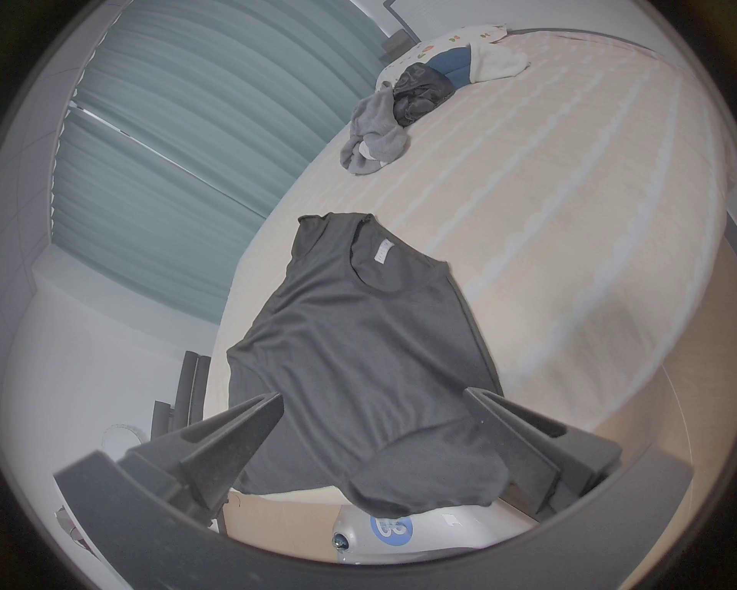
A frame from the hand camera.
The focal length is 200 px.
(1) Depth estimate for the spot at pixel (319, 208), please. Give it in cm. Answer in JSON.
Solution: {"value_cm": 50.7}
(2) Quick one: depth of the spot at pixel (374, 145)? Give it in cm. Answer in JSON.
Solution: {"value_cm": 33.6}
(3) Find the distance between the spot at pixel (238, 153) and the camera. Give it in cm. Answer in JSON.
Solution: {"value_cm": 108.0}
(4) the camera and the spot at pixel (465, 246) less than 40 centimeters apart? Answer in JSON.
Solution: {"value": true}
